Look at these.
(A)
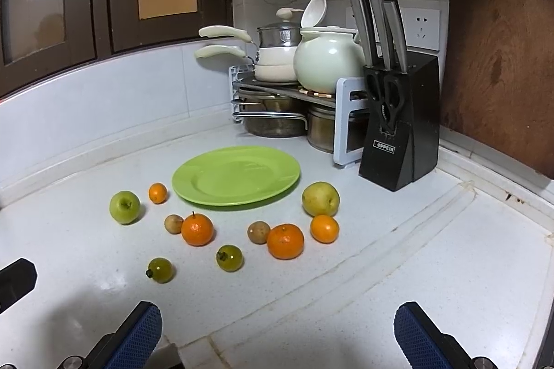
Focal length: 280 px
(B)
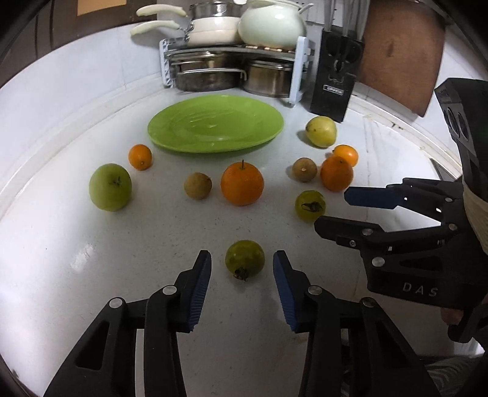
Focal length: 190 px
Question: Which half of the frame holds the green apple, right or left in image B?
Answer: left

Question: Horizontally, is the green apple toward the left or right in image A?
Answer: left

